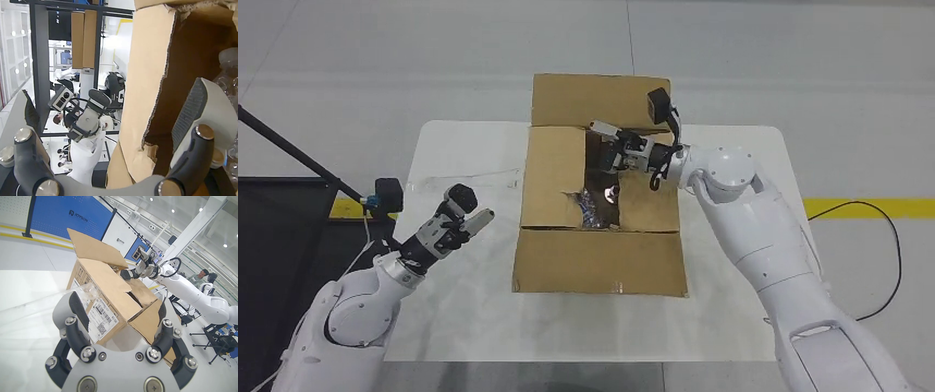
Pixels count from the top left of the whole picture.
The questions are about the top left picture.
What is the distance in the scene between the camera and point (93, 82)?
0.91 meters

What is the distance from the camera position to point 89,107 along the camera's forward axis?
16.66 inches

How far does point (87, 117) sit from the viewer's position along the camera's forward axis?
16.53 inches

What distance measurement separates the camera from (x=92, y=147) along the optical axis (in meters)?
0.57

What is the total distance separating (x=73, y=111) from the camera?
452 mm

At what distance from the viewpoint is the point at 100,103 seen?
1.339 ft

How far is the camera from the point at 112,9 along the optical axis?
73.2cm
